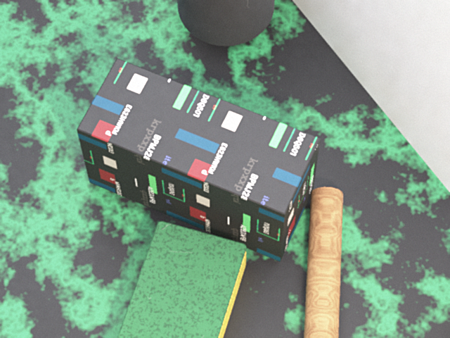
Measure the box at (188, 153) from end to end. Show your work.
Physical size ≈ 18.1 cm
Opposite edges: (87, 111), (306, 202)
Size in pixels = √((306 - 87)² + (202 - 111)²) = 237 px
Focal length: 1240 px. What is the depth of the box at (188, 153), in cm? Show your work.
Depth = focal length · physical size / size in pixels = 1240 · 18.1 / 237 = 94.7 cm
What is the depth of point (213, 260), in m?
0.910
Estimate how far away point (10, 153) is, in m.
0.989
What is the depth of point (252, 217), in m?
0.895
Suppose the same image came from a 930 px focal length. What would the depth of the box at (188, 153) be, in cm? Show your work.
Depth = focal length · physical size / size in pixels = 930 · 18.1 / 237 = 71.0 cm
